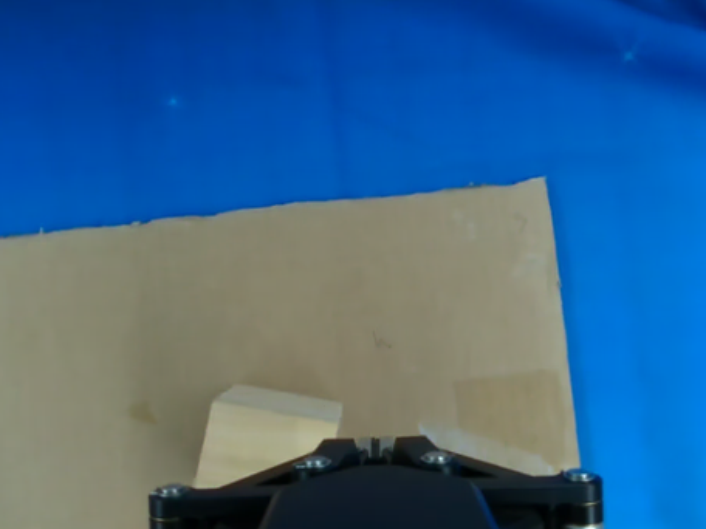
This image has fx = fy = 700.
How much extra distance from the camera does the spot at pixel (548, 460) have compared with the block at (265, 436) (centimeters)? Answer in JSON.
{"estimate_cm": 6}
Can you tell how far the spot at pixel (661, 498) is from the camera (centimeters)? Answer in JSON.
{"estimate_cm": 39}
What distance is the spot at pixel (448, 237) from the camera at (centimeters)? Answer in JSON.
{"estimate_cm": 39}
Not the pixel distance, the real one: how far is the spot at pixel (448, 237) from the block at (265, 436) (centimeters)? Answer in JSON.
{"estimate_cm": 15}
